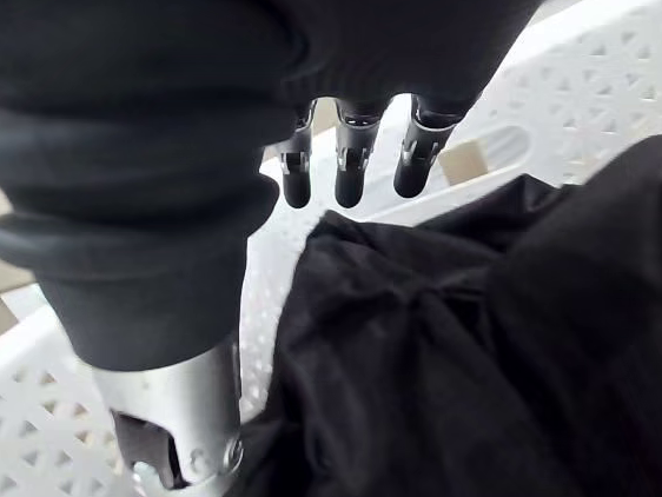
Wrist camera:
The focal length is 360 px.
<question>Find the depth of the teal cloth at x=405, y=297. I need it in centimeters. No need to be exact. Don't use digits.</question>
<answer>not in the image</answer>
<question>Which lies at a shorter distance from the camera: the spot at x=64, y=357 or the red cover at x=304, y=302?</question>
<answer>not in view</answer>
<question>Camera distance of the spot at x=583, y=262? I need it in centimeters. No need to be exact. Don't use digits.</question>
<answer>thirteen centimetres</answer>
